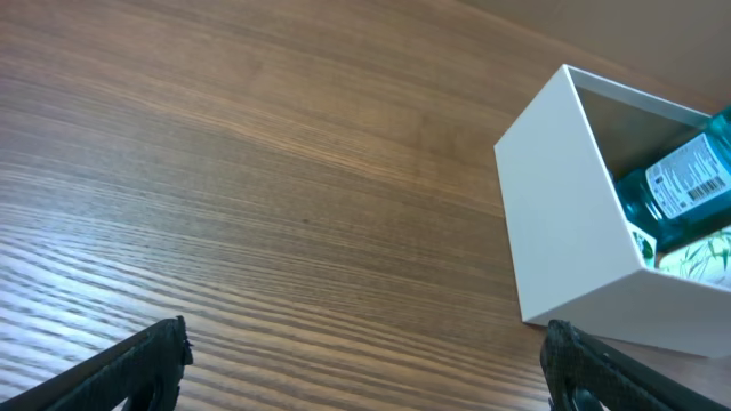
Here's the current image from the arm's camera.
By how much should the gripper move forward to bring its tips level with the blue mouthwash bottle?

22.9 cm

The blue mouthwash bottle sits on which side of the fingers, left or right?

right

